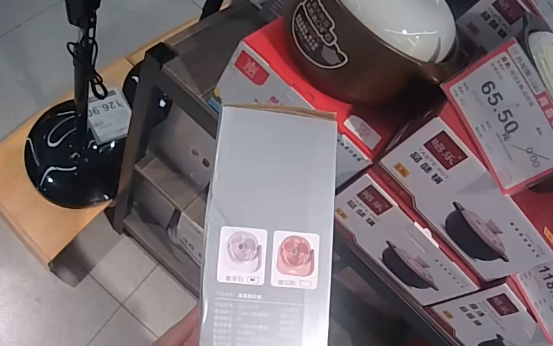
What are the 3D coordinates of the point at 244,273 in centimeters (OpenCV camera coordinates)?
(-1.8, 5.6, 22.9)

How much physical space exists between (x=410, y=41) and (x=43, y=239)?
39.87 inches

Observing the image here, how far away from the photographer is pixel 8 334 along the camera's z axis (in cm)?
99.0

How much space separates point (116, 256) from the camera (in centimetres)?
125.9

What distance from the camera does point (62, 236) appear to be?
1035 millimetres

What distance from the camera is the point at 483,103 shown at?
0.420 metres

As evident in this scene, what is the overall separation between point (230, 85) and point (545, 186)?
1.444 feet

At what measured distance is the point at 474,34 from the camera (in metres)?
0.565

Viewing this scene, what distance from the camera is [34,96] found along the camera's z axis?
1.344 m

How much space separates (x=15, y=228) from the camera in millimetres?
980

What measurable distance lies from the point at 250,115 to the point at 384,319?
0.879 metres

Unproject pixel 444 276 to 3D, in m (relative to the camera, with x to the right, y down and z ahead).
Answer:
(0.239, 0.141, 0.549)

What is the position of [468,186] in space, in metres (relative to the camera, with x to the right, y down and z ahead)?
(0.222, 0.010, 0.452)

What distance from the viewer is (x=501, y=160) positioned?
415 millimetres

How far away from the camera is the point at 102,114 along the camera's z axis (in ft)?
3.936
